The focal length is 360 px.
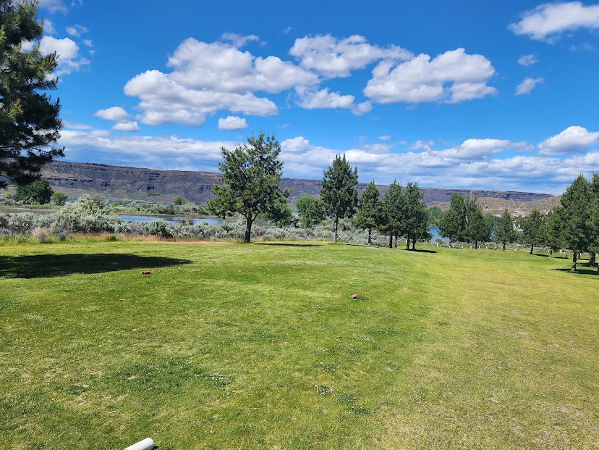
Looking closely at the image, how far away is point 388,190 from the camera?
201 feet

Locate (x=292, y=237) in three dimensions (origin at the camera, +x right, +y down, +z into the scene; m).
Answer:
(-1.04, 1.95, 55.81)

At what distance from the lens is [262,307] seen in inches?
446

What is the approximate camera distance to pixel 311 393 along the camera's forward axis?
6277mm

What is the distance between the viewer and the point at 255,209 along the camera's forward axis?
119 ft

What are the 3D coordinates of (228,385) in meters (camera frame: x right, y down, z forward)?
(-1.25, 2.85, 6.29)

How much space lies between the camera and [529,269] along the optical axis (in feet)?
105

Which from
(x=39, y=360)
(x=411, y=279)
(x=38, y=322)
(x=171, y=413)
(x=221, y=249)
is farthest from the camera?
(x=221, y=249)

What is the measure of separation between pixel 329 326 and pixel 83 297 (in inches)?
299

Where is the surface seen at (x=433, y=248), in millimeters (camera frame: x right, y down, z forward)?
(24660, 4412, 65076)

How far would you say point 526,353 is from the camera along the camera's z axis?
29.6 ft

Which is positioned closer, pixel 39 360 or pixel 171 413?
pixel 171 413

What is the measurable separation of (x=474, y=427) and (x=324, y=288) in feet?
31.2

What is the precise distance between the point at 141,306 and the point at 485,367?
9.26 metres

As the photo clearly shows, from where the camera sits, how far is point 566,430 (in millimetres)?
5543

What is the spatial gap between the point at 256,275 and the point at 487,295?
36.5 ft

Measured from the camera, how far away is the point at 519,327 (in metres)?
11.4

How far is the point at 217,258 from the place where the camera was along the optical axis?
72.6ft

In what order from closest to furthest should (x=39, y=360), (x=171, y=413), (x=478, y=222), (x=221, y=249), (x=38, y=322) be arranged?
(x=171, y=413)
(x=39, y=360)
(x=38, y=322)
(x=221, y=249)
(x=478, y=222)

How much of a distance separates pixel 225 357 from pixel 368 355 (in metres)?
3.27

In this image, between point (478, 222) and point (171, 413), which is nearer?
point (171, 413)

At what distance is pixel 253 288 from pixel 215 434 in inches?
354

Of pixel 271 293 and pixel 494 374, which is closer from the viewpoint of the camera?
pixel 494 374
